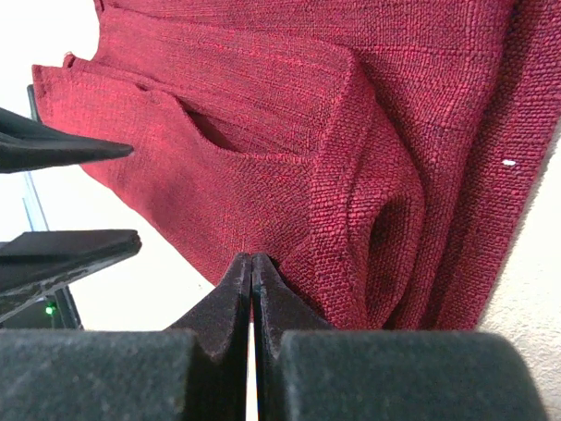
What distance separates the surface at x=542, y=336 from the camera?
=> Depth: 87 millimeters.
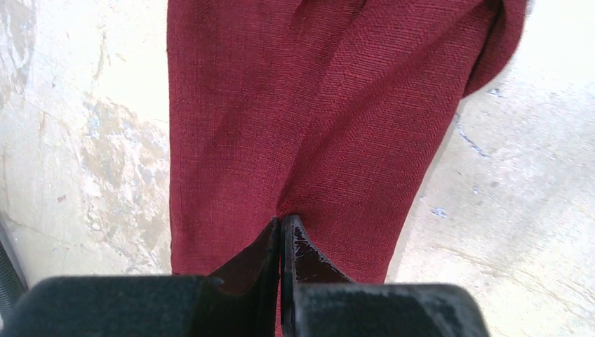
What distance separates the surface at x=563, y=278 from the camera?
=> Depth: 169 millimeters.
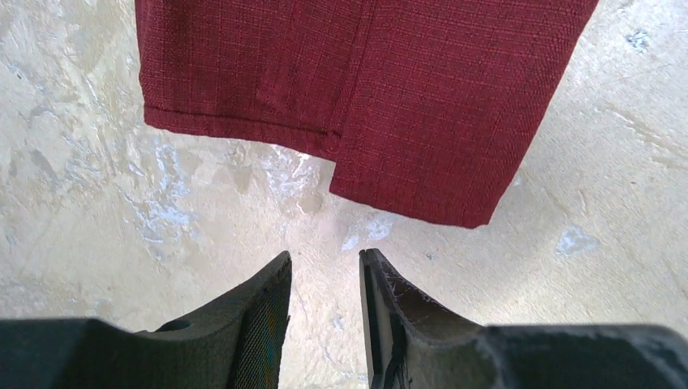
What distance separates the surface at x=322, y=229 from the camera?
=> Depth: 181 millimeters.
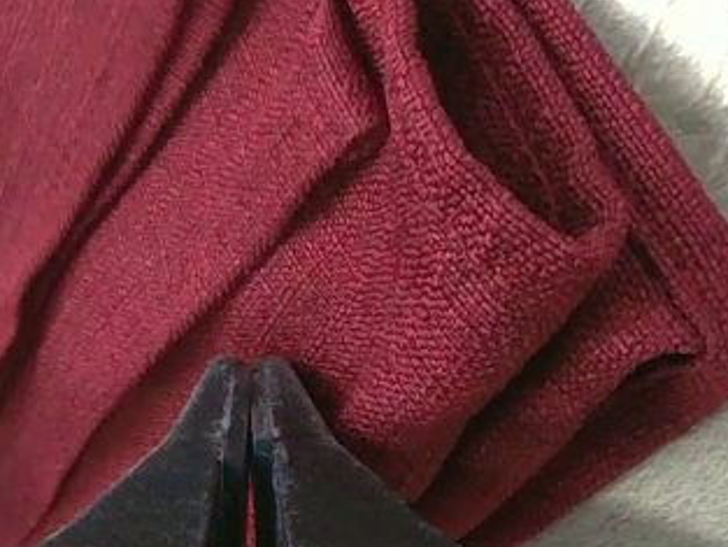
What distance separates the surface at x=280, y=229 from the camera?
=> Depth: 139 millimeters.
